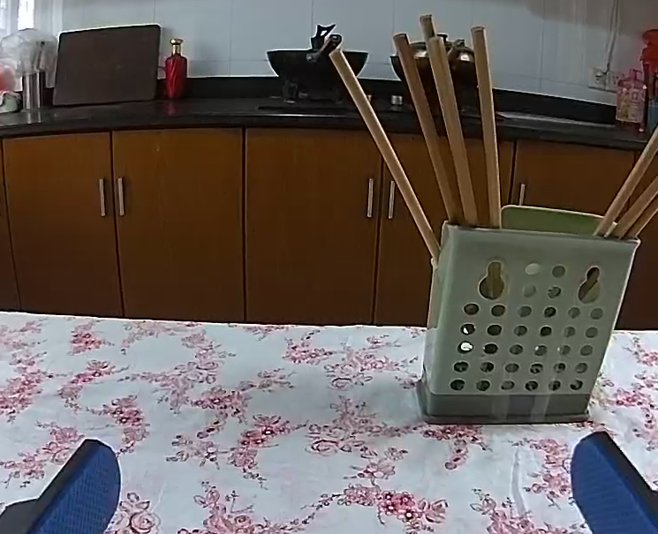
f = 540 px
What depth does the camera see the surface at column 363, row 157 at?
1440 millimetres
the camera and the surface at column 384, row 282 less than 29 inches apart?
No
